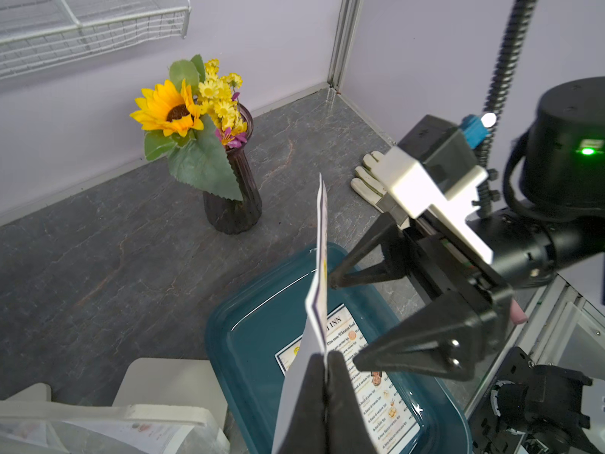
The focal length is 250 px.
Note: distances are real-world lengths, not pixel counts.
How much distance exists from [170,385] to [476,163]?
0.455 meters

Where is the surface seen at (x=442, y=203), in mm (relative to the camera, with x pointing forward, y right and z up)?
(148, 85, 13)

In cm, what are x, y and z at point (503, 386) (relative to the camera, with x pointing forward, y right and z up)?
(39.6, 32.9, -24.4)

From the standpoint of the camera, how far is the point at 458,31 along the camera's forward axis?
18.56 inches

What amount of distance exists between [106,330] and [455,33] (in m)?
0.785

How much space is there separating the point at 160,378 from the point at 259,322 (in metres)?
0.153

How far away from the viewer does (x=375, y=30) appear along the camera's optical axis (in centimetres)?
60.6

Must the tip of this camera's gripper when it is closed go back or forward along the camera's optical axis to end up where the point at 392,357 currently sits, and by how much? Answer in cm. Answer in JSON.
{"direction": "forward", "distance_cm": 6.1}

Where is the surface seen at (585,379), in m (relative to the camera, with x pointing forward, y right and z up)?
(0.285, 0.343, -0.173)

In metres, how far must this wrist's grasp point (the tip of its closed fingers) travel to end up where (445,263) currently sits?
0.120

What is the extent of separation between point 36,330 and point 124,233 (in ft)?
0.548

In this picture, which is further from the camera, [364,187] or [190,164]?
[364,187]

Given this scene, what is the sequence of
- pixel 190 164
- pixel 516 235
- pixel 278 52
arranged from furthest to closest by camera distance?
pixel 278 52 → pixel 190 164 → pixel 516 235

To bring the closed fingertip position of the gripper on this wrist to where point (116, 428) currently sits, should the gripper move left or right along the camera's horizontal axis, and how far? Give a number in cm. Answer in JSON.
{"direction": "left", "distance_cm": 15.4}

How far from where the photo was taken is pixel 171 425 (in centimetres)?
21.9

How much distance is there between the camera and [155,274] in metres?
0.457

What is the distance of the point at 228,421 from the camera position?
377mm

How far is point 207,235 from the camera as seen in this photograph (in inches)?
19.56

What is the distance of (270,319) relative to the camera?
0.435 m

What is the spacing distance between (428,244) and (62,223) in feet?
1.950

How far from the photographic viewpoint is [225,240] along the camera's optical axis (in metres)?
0.498

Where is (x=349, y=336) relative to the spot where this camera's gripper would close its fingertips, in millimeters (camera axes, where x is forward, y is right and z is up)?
(337, 75, -125)

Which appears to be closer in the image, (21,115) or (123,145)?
(21,115)

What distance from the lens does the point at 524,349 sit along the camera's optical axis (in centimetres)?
45.0

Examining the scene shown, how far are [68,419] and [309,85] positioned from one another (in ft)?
2.511

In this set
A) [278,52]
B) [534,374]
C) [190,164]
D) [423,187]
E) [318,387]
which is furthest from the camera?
[278,52]

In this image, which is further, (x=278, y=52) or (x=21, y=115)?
(x=278, y=52)
